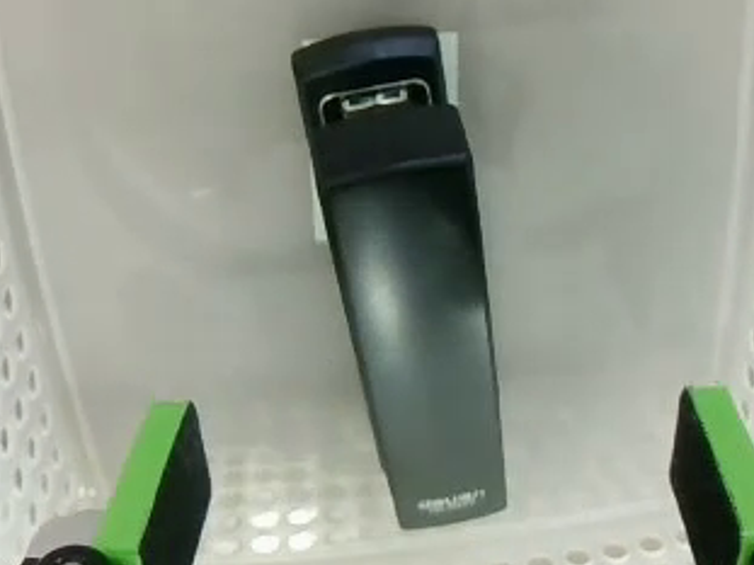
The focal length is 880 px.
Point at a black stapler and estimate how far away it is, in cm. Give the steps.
Position in the image: (406, 301)
Edges: (341, 287), (482, 265)
Apparent size = sqrt((482 - 341)^2 + (287 - 265)^2) = 143 px
Actual size ≈ 2.7 cm
Distance from the camera = focal length * actual size / apparent size = 880 * 2.7 / 143 = 16.6 cm
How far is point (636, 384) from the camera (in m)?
0.23
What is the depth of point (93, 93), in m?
0.18
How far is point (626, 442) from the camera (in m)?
0.24
